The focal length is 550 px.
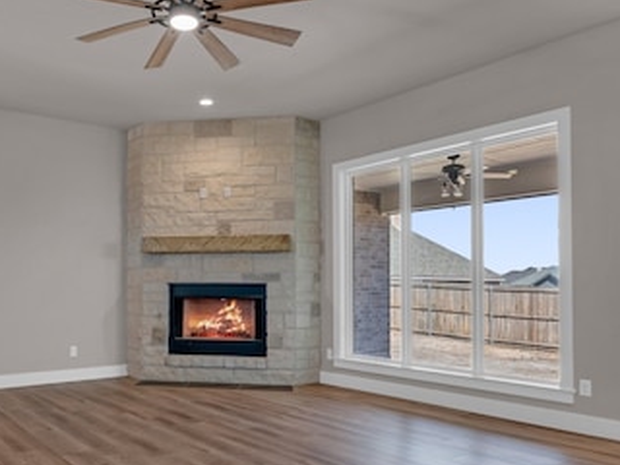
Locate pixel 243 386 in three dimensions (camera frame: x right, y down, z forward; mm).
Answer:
(-742, 1685, 5827)

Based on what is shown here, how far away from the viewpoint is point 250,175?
20.6ft

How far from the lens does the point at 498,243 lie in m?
5.22

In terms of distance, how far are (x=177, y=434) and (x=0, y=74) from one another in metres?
3.54

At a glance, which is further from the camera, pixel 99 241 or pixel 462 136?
pixel 99 241

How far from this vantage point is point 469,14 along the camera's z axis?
165 inches

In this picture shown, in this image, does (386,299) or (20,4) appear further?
(386,299)

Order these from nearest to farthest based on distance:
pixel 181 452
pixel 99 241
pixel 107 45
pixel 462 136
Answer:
pixel 181 452, pixel 107 45, pixel 462 136, pixel 99 241

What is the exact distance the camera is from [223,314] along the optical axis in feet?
20.6

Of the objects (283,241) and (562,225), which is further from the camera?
(283,241)

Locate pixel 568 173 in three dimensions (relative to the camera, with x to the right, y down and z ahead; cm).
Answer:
(191, -42, 470)

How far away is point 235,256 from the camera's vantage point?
20.4ft

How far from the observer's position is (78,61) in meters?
4.50

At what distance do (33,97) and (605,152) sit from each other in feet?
16.5

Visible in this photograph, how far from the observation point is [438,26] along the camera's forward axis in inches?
171

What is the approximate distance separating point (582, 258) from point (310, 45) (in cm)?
261

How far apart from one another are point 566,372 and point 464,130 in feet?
7.23

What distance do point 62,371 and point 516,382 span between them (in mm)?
4576

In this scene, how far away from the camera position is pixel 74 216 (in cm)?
609

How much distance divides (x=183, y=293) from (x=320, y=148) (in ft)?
7.60

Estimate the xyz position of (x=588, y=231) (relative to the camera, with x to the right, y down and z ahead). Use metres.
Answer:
(2.00, 0.02, 4.57)

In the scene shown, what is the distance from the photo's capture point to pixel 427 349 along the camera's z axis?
563cm

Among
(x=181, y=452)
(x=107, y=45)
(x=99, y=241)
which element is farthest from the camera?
(x=99, y=241)
